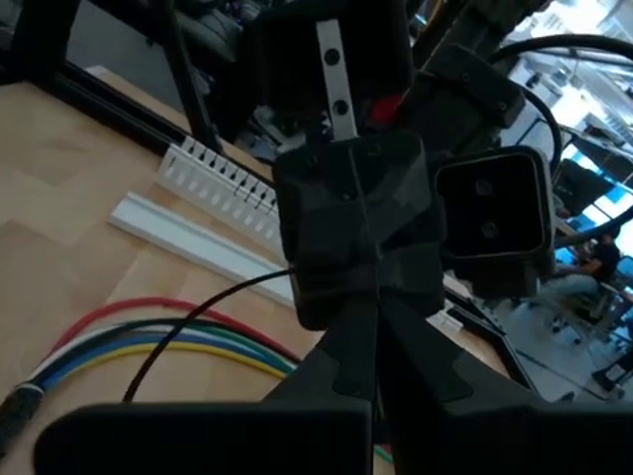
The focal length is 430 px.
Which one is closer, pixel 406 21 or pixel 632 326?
pixel 406 21

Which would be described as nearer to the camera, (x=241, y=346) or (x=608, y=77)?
(x=241, y=346)

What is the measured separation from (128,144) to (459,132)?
0.415 metres

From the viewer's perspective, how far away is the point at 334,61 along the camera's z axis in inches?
6.96

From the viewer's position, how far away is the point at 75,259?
1.050 feet

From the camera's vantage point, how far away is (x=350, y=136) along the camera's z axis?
0.572ft

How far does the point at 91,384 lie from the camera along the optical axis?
25.1 centimetres

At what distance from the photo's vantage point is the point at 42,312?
26.9 centimetres

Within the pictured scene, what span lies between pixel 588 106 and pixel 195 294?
519.9 centimetres

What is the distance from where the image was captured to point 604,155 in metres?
4.348

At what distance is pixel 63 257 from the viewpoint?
315mm

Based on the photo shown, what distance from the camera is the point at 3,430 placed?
19.1cm

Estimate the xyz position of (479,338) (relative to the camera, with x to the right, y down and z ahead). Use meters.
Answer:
(0.256, 0.159, 0.661)

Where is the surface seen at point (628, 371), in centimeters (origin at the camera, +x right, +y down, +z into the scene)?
(269.3, 115.8, 354.6)

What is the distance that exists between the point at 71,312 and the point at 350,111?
0.740ft

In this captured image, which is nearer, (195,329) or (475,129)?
(475,129)

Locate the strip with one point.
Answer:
(285,275)

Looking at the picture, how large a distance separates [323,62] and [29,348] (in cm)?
22.4
